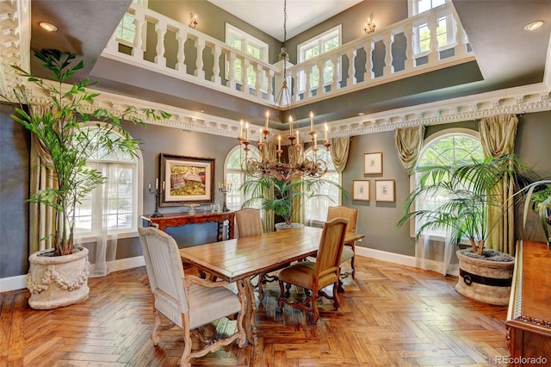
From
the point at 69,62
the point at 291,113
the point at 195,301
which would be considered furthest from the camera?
the point at 291,113

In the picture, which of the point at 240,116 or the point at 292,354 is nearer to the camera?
the point at 292,354

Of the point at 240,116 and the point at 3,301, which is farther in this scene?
the point at 240,116

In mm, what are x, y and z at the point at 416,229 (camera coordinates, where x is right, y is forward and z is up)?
(2438, 4367, -798)

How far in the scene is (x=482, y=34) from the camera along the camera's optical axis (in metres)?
2.21

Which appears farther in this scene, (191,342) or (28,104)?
(28,104)

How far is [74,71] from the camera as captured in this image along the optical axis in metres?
2.77

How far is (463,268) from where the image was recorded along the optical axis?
3.27 meters

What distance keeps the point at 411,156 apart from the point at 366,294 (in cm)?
248

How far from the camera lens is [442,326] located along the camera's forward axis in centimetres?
254

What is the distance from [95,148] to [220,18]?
427 cm

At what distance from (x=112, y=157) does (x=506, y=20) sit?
496cm

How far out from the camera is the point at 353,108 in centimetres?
421

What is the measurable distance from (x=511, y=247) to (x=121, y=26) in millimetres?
7039

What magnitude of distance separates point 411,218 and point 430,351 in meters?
2.59

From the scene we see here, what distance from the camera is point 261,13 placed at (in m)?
5.84

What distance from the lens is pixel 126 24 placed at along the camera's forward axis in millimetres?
4516

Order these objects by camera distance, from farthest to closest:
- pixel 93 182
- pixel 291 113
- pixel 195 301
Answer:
pixel 291 113, pixel 93 182, pixel 195 301

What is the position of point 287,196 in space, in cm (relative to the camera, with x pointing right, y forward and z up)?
(27, 548, -29)

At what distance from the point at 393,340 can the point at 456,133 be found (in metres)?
3.37

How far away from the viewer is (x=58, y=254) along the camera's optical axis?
3025mm

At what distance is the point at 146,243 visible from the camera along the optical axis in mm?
2049

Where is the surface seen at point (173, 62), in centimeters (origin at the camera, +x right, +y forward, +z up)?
(-202, 499, 239)
